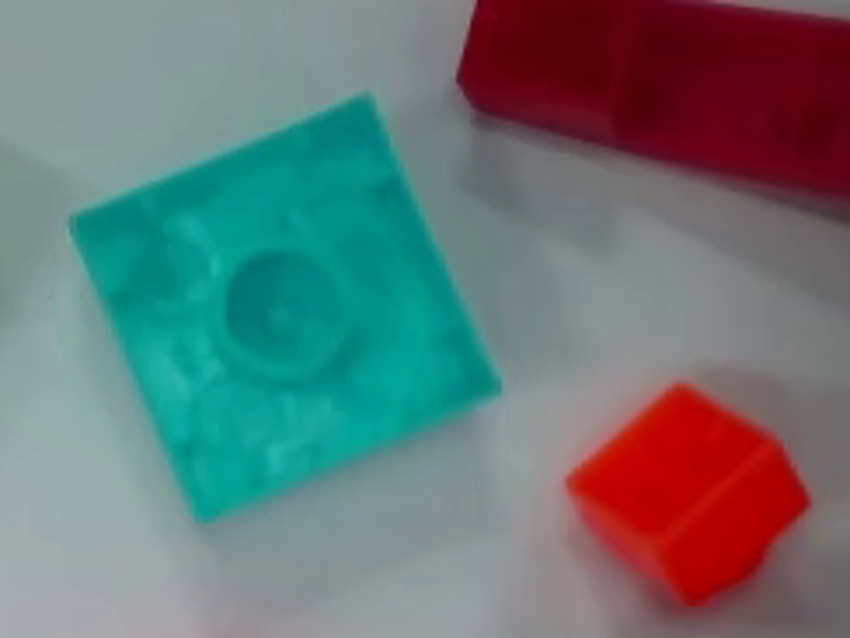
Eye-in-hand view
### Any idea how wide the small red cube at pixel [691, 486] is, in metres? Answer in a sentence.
Measured across, the small red cube at pixel [691, 486] comes to 0.017 metres.

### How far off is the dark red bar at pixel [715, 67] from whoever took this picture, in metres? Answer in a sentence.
From where the picture was taken, the dark red bar at pixel [715, 67] is about 0.204 metres away.

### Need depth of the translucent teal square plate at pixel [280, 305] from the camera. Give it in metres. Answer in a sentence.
The distance from the camera to the translucent teal square plate at pixel [280, 305] is 0.197 metres.

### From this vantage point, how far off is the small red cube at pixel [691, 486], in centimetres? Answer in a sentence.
The small red cube at pixel [691, 486] sits 19.4 centimetres from the camera.

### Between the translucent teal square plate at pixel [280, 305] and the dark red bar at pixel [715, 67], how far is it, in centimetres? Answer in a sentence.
The dark red bar at pixel [715, 67] and the translucent teal square plate at pixel [280, 305] are 4.8 centimetres apart.

